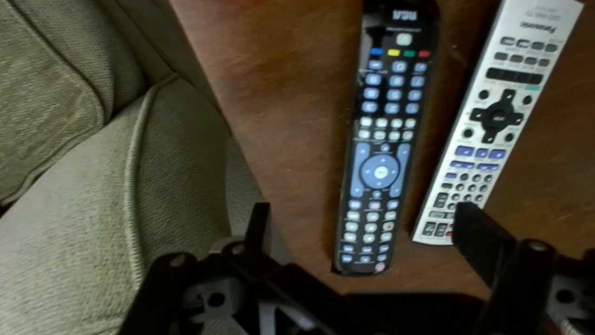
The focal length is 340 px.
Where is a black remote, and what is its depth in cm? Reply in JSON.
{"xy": [385, 140], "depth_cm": 23.2}
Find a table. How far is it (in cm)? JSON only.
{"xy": [293, 140], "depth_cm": 24.9}
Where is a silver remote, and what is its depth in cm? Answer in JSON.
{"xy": [486, 140], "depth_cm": 24.9}
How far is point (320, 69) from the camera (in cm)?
22.8
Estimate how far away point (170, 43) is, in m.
0.620
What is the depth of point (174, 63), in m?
0.575
